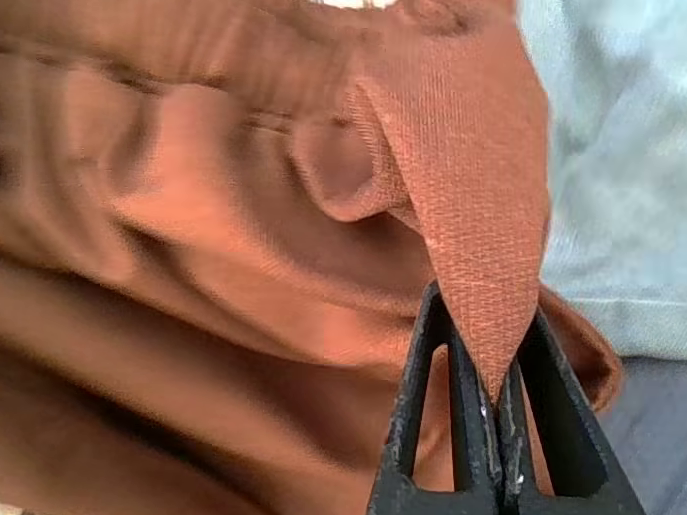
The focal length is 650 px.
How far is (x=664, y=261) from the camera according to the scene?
0.343 meters

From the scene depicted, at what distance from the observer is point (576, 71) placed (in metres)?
0.370

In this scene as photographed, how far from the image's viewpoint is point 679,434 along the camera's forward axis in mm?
342

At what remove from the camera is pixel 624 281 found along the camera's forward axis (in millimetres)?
349

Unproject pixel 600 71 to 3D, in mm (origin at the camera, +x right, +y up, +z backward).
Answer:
(152, 110, -369)

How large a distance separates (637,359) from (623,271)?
0.060 metres

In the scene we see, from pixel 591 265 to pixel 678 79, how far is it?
11.8cm

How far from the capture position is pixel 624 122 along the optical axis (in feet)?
1.182

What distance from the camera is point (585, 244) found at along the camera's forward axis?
0.361m

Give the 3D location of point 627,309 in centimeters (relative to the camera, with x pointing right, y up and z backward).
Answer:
(16.2, -2.9, -34.8)

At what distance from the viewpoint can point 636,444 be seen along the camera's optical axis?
14.02 inches

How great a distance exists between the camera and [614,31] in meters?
0.371

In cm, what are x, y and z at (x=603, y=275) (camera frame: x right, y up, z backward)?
(15.0, -1.0, -35.5)

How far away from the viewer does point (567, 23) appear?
0.375 m
